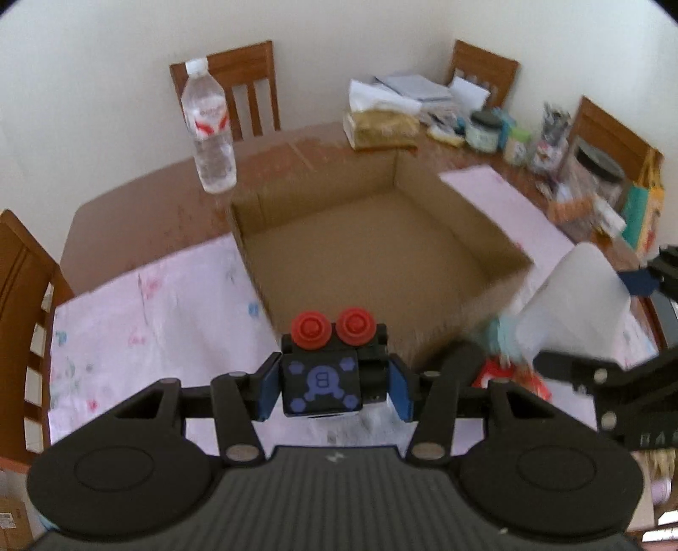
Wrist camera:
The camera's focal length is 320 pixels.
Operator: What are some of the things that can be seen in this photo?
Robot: Box, bottle, chairs, table, cloth, jars
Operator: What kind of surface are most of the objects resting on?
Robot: They are on a brown wooden table partly covered by a pale patterned cloth.
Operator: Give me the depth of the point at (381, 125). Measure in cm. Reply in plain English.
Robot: The point at (381, 125) sits 52.0 cm from the camera.
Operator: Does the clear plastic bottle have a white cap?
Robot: Yes, the bottle's cap is white.
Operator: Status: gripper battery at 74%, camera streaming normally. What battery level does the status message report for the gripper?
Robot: 74%
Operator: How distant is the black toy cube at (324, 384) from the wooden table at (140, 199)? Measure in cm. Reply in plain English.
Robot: The real-world distance between the wooden table at (140, 199) and the black toy cube at (324, 384) is approximately 53.2 cm.
